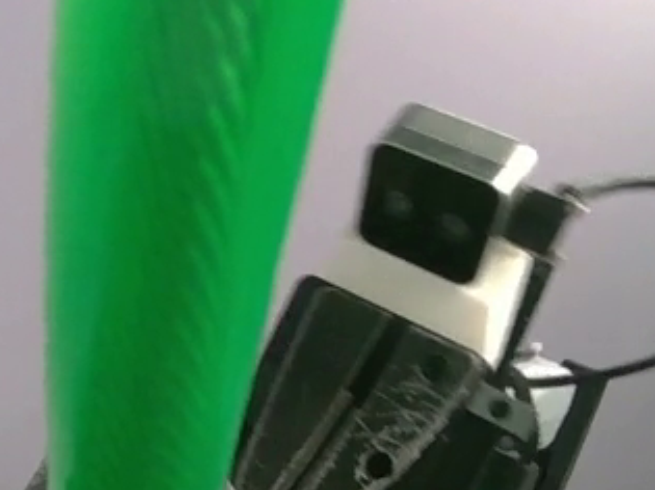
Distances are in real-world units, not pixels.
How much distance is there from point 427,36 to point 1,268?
46.8 cm

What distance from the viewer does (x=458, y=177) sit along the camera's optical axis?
25.7 cm

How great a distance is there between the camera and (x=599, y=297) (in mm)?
868

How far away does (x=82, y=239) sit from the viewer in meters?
0.061

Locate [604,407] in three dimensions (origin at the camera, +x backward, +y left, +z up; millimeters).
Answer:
(-876, -248, -153)

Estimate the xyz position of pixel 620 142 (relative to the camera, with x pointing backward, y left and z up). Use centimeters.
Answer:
(-85.0, -24.5, 8.5)

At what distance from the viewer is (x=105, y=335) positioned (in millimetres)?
63

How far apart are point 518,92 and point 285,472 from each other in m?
0.659

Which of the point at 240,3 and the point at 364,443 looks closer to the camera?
the point at 240,3

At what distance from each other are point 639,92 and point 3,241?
604mm

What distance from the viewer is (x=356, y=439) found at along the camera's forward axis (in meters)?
0.244

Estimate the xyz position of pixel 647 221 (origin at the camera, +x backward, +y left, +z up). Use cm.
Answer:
(-85.8, -27.1, 1.7)

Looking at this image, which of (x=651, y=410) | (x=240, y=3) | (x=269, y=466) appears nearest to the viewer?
(x=240, y=3)

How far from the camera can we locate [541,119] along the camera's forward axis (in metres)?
0.850

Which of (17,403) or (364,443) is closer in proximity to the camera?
(364,443)

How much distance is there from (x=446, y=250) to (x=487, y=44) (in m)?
0.610

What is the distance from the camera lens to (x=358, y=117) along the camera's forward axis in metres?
0.854

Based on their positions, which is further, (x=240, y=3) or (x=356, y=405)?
(x=356, y=405)

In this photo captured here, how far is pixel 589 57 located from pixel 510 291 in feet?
2.012

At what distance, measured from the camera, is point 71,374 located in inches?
2.59

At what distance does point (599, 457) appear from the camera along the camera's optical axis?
883mm

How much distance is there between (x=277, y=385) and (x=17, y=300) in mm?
713

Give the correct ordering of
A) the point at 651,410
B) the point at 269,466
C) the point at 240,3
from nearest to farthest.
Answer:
the point at 240,3, the point at 269,466, the point at 651,410
